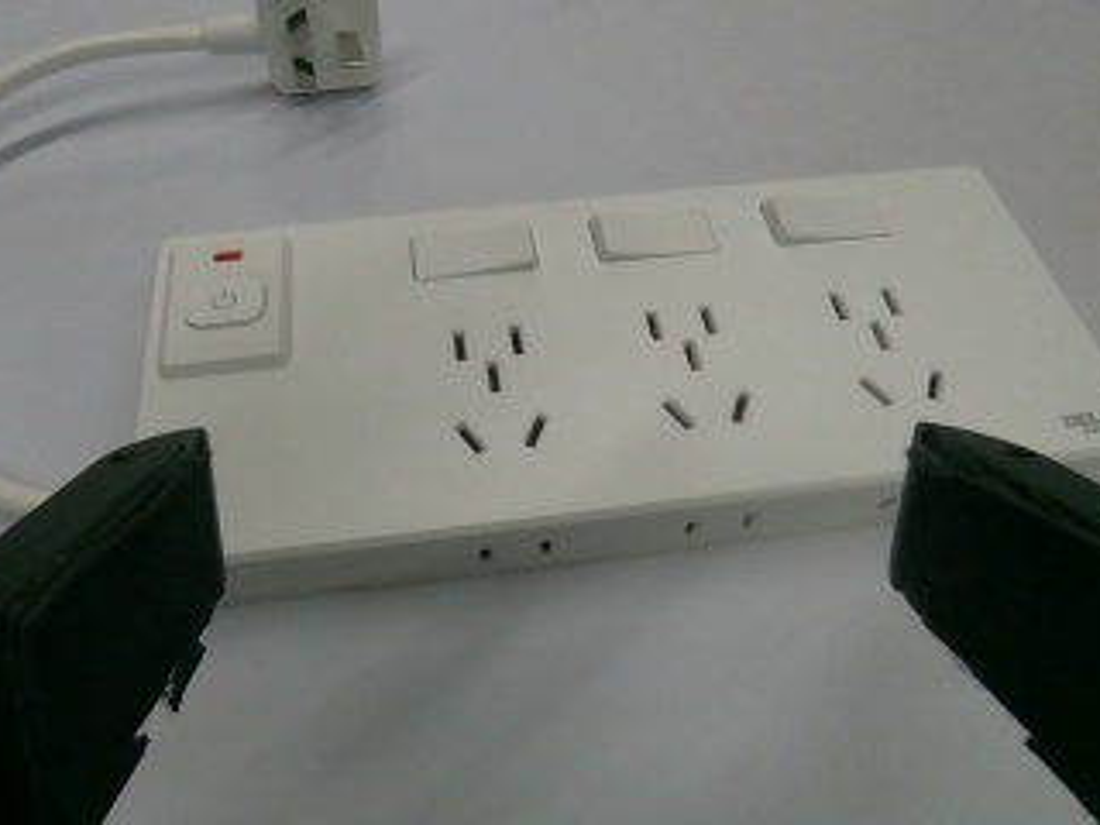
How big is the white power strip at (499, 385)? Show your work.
Actual size ≈ 21.3 cm
Edge pixels: (138, 428), (1077, 317)
Apparent size = √((1077 - 138)² + (428 - 317)²) = 946 px
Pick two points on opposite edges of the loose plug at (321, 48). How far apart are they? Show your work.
Actual size ≈ 3.6 cm
Edge pixels: (262, 48), (379, 48)
Apparent size = 379 - 262 = 117 px
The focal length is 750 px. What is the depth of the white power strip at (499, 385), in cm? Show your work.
Depth = focal length · actual size / apparent size = 750 · 21.3 / 946 = 16.9 cm
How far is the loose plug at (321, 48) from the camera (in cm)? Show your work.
Depth = focal length · actual size / apparent size = 750 · 3.6 / 117 = 23.1 cm
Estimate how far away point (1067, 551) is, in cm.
6.9
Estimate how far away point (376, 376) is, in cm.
16.3
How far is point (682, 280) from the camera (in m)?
0.177
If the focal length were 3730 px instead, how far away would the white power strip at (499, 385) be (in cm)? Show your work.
Depth = focal length · actual size / apparent size = 3730 · 21.3 / 946 = 84.0 cm
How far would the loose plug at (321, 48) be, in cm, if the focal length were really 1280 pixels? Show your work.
Depth = focal length · actual size / apparent size = 1280 · 3.6 / 117 = 39.4 cm
